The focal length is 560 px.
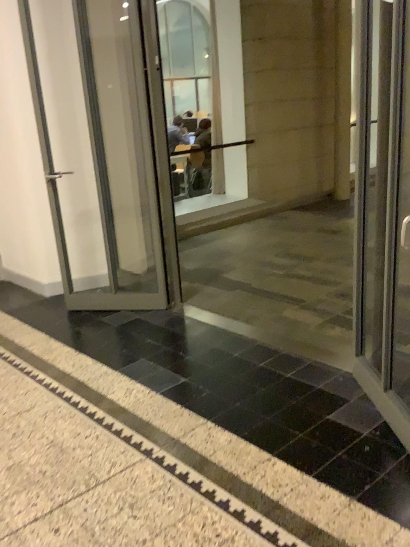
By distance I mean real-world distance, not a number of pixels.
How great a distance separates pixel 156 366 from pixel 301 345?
2.95 ft

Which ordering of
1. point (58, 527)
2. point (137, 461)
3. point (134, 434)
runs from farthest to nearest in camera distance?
point (134, 434), point (137, 461), point (58, 527)

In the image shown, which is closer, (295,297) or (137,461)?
(137,461)

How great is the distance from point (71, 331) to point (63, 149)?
5.05ft

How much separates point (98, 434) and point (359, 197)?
1.69 metres

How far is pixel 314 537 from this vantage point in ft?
6.36

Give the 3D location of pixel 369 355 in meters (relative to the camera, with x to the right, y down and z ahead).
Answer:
(0.84, 0.42, 2.86)

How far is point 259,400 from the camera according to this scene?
285 centimetres

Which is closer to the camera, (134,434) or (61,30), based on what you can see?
(134,434)

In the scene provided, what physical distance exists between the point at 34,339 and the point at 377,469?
2.45 metres

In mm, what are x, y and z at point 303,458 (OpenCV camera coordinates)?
(420, 787, 2371)

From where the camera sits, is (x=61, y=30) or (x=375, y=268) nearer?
(x=375, y=268)

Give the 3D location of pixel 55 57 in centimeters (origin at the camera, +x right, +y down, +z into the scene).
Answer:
(-115, -166, 427)

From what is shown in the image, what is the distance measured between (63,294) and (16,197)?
3.26 ft

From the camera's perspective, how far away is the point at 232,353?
3400 mm

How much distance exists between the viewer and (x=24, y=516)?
6.99 feet

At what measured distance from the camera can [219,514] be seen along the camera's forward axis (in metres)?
2.08

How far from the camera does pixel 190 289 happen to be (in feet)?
14.9

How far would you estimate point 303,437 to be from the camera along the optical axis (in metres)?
2.51

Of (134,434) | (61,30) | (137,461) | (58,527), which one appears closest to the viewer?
(58,527)

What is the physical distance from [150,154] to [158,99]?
393 millimetres

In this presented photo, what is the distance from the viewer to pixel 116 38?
4716 millimetres

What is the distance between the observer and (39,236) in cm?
461
